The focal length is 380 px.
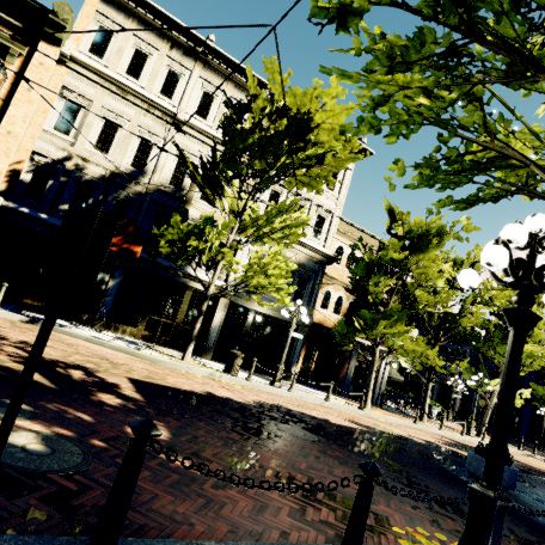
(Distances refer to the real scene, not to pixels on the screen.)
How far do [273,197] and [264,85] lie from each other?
5.72 meters

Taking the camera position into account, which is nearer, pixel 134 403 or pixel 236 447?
pixel 236 447

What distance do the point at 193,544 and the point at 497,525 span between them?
2.74 m

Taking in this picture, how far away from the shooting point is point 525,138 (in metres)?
7.48

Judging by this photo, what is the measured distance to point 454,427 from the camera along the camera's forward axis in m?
27.2

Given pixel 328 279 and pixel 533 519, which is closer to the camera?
pixel 533 519

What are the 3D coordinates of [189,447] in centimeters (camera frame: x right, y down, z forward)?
(-117, 244, 533)

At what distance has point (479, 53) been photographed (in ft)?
15.1

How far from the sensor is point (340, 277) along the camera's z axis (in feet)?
74.8

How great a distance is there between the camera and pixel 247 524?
3.70 metres

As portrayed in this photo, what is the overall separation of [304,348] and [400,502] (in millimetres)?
15440

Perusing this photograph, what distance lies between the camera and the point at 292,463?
6.21 metres

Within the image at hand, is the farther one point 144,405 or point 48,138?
point 48,138

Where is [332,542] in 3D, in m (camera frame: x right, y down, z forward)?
(0.60, 2.71, 3.93)

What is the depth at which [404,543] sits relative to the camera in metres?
4.47

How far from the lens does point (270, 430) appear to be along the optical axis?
803 cm

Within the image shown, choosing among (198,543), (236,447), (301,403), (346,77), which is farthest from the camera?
(301,403)

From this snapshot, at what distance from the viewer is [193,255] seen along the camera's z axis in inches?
522

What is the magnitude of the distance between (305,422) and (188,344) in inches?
226

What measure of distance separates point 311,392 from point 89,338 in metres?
10.4

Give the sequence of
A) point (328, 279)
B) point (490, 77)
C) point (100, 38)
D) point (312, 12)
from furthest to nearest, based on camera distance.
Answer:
point (328, 279) > point (100, 38) > point (490, 77) > point (312, 12)

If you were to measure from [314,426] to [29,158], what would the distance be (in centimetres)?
1444

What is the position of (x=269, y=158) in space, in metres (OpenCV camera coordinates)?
(-0.15, -4.17, 13.86)
